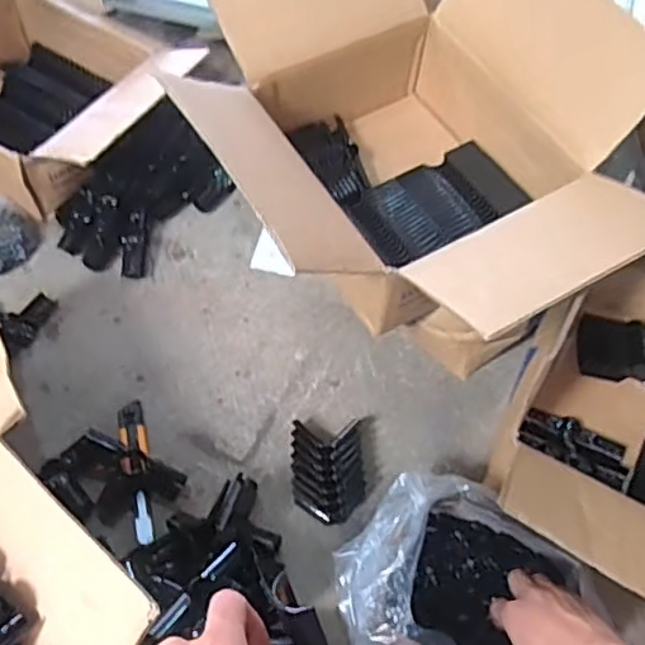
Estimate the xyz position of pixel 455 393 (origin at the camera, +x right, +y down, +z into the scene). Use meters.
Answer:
(0.172, 0.097, 0.961)

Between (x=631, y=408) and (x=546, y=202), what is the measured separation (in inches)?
11.72

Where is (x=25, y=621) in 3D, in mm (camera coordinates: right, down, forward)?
(-264, 267, 612)

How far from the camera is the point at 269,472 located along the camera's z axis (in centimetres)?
87.5

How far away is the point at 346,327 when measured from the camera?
3.308ft

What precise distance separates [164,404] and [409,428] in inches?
12.56

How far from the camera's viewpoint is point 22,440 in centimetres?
87.8

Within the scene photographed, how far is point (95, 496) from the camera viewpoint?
32.52 inches

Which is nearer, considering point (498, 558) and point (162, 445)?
point (498, 558)

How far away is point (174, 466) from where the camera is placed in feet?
2.866

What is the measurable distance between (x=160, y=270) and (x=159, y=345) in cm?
12.5

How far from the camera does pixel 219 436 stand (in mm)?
903

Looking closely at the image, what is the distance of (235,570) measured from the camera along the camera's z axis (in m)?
0.719

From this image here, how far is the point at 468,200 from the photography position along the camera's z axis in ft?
3.081

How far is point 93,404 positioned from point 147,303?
170 mm

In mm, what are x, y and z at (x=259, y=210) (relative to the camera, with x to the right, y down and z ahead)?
(-62, -102, 685)

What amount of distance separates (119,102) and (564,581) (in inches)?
32.43

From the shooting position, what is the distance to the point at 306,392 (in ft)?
3.102

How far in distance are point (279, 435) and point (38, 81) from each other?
2.563 ft
